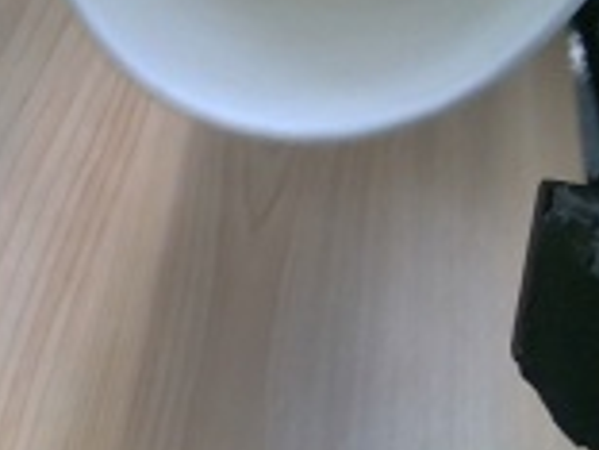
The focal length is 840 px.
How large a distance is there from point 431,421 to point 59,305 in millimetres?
118

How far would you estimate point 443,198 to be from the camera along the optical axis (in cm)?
32.0

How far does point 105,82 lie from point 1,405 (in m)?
0.123

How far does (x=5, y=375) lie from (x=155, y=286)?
0.177 feet

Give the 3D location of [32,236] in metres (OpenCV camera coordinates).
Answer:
(-0.081, 0.004, 0.244)

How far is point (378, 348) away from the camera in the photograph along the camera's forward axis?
274mm

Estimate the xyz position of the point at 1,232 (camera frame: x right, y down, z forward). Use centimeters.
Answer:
(-9.0, 0.2, 24.0)

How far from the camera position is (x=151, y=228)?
0.262m

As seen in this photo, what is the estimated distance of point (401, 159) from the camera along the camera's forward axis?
32.2cm

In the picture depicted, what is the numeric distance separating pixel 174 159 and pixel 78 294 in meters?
0.063

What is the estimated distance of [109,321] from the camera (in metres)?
0.240

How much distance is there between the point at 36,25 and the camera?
11.34 inches

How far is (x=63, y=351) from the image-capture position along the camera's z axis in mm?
229

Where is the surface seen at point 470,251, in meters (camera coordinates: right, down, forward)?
(0.057, 0.009, 0.311)

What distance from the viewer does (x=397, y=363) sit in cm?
27.3

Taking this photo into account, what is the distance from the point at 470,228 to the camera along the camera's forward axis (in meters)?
0.317
